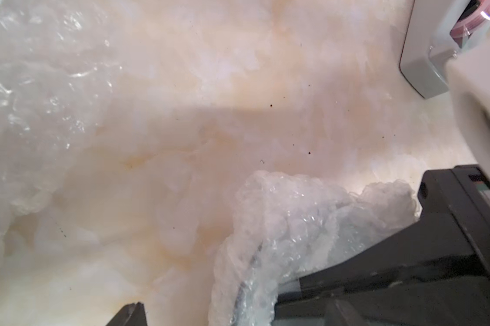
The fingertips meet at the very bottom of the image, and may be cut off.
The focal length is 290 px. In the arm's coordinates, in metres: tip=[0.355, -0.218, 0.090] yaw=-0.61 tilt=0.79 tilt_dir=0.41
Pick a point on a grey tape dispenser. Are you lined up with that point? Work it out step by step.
Grey tape dispenser: pixel (439, 28)
Spot straight below the gripper: (171, 281)
Gap right in the image ≈ 0.231 m
Gap up in the image ≈ 0.188 m
Image right, in the arm's axes = (cos(yaw), sin(yaw)) = (cos(-0.61), sin(-0.61)) = (0.820, -0.573)
Image up, in the arm's axes = (-sin(yaw), cos(yaw)) = (0.573, 0.820)
Move = gap right * image right + gap up * image up = 0.231 * (0.820, -0.573) + 0.188 * (0.573, 0.820) = (0.297, 0.022) m
New position = tip + move = (0.355, -0.218) + (0.297, 0.022) = (0.652, -0.196) m
Distance to move = sqrt(0.297^2 + 0.022^2) = 0.298 m
Lined up (within 0.02 m)? 0.298 >= 0.02, so no
